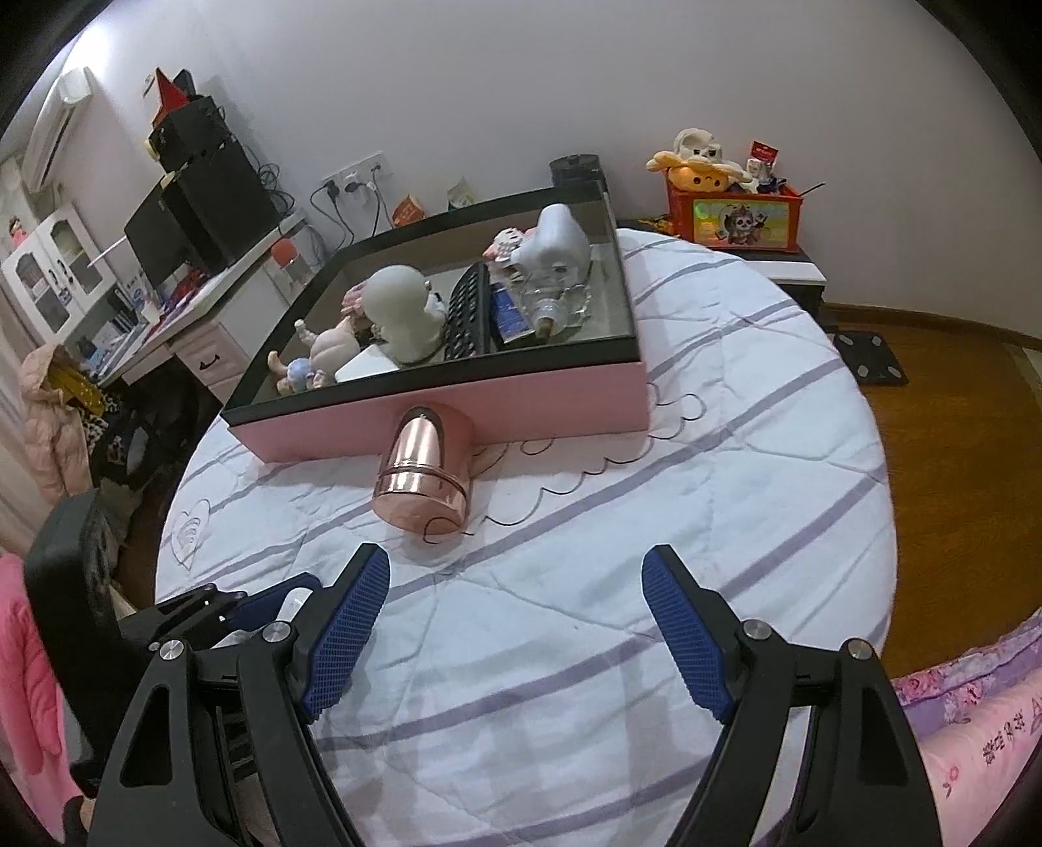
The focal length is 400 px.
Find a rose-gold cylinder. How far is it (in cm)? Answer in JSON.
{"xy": [421, 492], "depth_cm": 17.5}
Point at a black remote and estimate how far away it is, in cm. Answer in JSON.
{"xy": [468, 336], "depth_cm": 23.8}
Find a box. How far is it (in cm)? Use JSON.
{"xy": [584, 384], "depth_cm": 18.1}
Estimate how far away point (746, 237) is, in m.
0.76
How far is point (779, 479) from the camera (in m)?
0.16
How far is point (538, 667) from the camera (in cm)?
14.5
